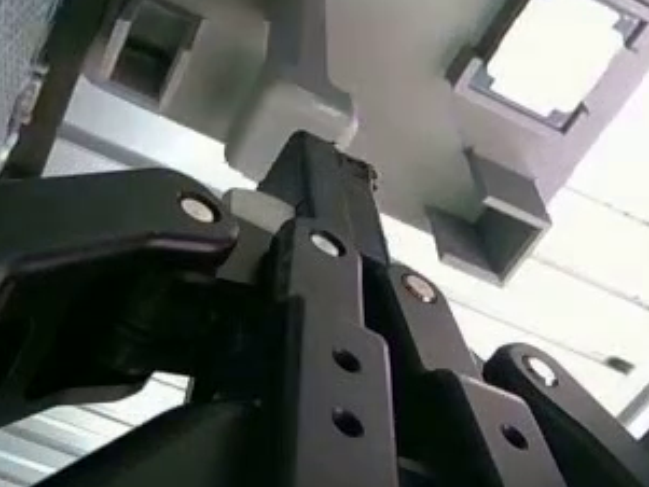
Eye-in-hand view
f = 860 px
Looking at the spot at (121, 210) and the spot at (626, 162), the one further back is the spot at (626, 162).
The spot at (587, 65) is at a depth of 34.7 cm.
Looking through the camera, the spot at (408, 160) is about 38.6 cm away.
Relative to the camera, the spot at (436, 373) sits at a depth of 10.4 cm.
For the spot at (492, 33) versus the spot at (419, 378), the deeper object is the spot at (492, 33).
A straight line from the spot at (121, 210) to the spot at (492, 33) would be 27.6 cm long.
